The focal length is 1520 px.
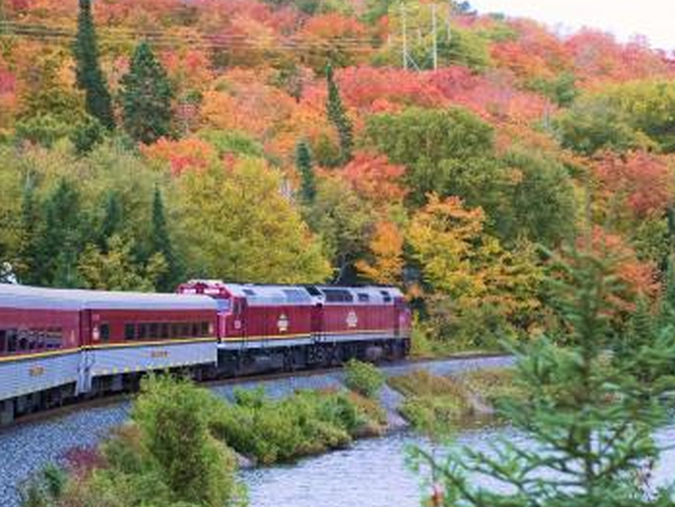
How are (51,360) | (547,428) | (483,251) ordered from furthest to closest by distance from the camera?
(483,251)
(51,360)
(547,428)

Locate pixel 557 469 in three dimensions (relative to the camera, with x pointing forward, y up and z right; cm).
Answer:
(807, -116, 118)

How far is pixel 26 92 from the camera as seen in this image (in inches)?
3124

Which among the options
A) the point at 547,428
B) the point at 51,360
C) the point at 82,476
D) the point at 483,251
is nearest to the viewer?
the point at 547,428

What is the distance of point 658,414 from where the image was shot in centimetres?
785

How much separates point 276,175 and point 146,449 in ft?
110

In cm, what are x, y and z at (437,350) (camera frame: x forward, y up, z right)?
(6703, -430, 443)

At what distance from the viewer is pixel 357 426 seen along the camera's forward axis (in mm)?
44972

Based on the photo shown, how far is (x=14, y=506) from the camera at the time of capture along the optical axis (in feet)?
65.6

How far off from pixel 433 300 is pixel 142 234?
17.4 m

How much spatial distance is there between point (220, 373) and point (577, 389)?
3928 cm

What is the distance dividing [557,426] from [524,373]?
1.52ft

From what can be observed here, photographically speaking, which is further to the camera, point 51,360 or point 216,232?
point 216,232

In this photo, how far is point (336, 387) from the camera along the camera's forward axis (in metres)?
48.3

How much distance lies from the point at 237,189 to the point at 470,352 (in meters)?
14.2

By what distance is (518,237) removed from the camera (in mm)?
72392

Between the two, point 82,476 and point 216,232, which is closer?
point 82,476

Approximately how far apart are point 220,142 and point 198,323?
1332 inches

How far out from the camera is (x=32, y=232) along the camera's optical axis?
54.1 m

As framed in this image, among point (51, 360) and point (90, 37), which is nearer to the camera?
point (51, 360)

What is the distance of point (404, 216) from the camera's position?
69.7 meters

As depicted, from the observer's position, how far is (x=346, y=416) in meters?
44.3

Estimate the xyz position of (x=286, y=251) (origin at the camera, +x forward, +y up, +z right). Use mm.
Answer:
(58968, 73, -1990)
